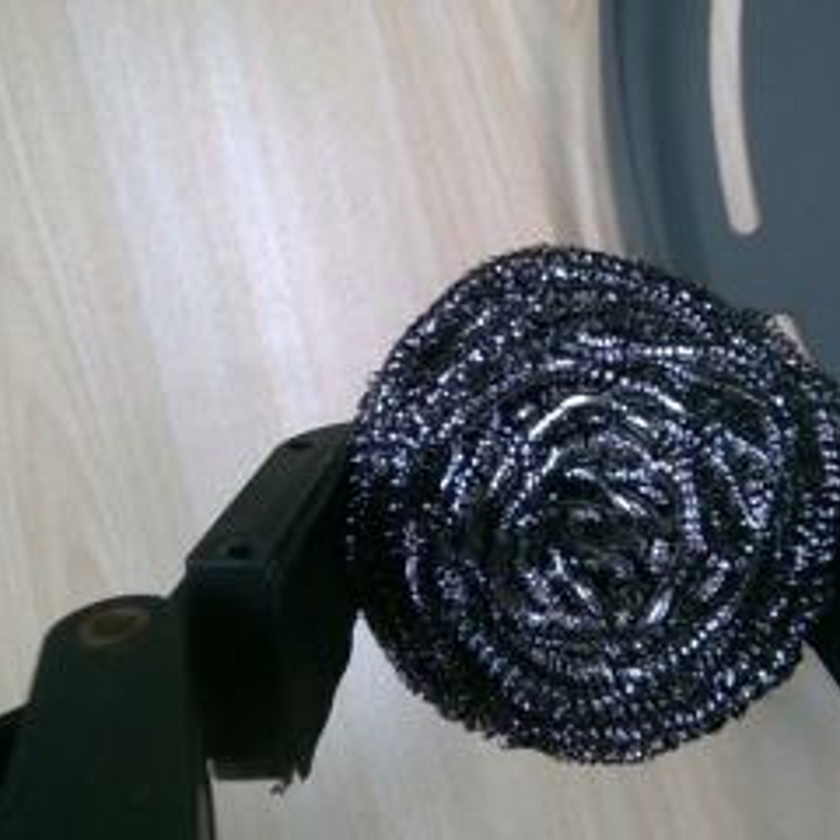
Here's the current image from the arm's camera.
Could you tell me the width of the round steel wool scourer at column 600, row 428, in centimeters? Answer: I'd say 4.7 cm.
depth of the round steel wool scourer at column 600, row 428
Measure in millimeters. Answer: It's 66 mm away.
